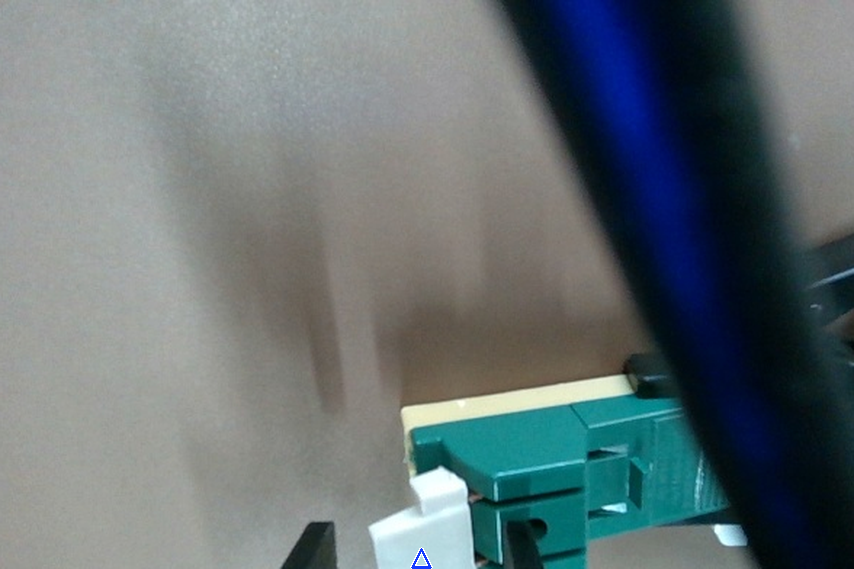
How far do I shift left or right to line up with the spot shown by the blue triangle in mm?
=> right: 2mm
